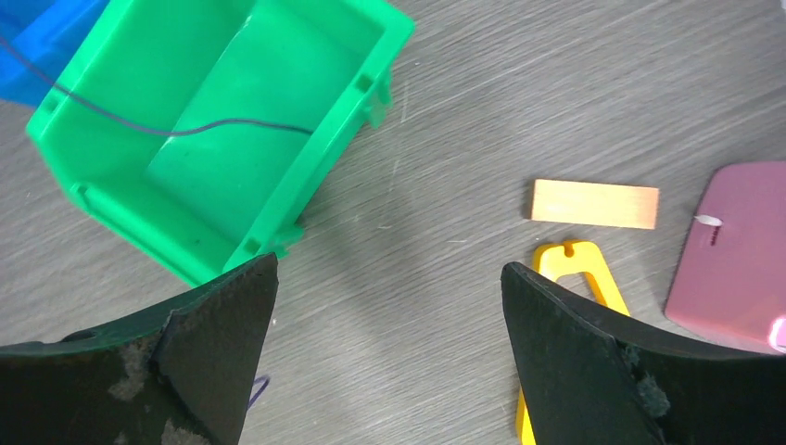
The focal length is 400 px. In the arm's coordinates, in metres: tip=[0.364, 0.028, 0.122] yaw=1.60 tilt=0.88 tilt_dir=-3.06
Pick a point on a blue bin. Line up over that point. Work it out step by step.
Blue bin: pixel (44, 25)
Going straight down, the gripper lands at: (400, 248)
Error right in the picture ≈ -0.179 m
Error up in the picture ≈ 0.117 m
Picture right, in the arm's axes = (cos(yaw), sin(yaw)) = (cos(1.60), sin(1.60)) = (-0.029, 1.000)
Picture up, in the arm's axes = (-sin(yaw), cos(yaw)) = (-1.000, -0.029)
Move = error right × picture right + error up × picture up = -0.179 × (-0.029, 1.000) + 0.117 × (-1.000, -0.029) = (-0.112, -0.182) m
Goal = tip + move = (0.364, 0.028) + (-0.112, -0.182) = (0.252, -0.154) m
Distance to move = √((-0.112)² + (-0.182)²) = 0.214 m
Lined up before moving (within 0.02 m)? 0.214 ≥ 0.02, so no
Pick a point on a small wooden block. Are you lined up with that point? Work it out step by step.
Small wooden block: pixel (576, 203)
Going straight down, the gripper lands at: (400, 248)
Error right in the picture ≈ 0.108 m
Error up in the picture ≈ 0.029 m
Picture right, in the arm's axes = (cos(yaw), sin(yaw)) = (cos(1.60), sin(1.60)) = (-0.029, 1.000)
Picture up, in the arm's axes = (-sin(yaw), cos(yaw)) = (-1.000, -0.029)
Move = error right × picture right + error up × picture up = 0.108 × (-0.029, 1.000) + 0.029 × (-1.000, -0.029) = (-0.032, 0.107) m
Goal = tip + move = (0.364, 0.028) + (-0.032, 0.107) = (0.332, 0.135) m
Distance to move = √((-0.032)² + 0.107²) = 0.112 m
Lined up (within 0.02 m)? 0.112 ≥ 0.02, so no
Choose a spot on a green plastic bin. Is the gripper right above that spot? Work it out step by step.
Green plastic bin: pixel (183, 64)
Going straight down, the gripper lands at: (400, 248)
Error right in the picture ≈ -0.129 m
Error up in the picture ≈ 0.111 m
Picture right, in the arm's axes = (cos(yaw), sin(yaw)) = (cos(1.60), sin(1.60)) = (-0.029, 1.000)
Picture up, in the arm's axes = (-sin(yaw), cos(yaw)) = (-1.000, -0.029)
Move = error right × picture right + error up × picture up = -0.129 × (-0.029, 1.000) + 0.111 × (-1.000, -0.029) = (-0.107, -0.132) m
Goal = tip + move = (0.364, 0.028) + (-0.107, -0.132) = (0.257, -0.104) m
Distance to move = √((-0.107)² + (-0.132)²) = 0.170 m
Lined up (within 0.02 m)? 0.170 ≥ 0.02, so no
